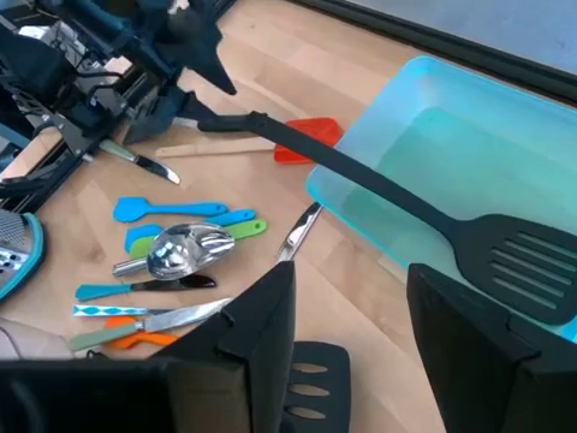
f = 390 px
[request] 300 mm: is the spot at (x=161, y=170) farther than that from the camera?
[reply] yep
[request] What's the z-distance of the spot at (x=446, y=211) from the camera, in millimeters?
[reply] 374 mm
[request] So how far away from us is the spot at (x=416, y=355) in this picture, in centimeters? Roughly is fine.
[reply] 33 cm
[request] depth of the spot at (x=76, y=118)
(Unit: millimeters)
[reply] 668 mm
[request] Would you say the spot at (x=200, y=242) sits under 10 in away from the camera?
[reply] nope
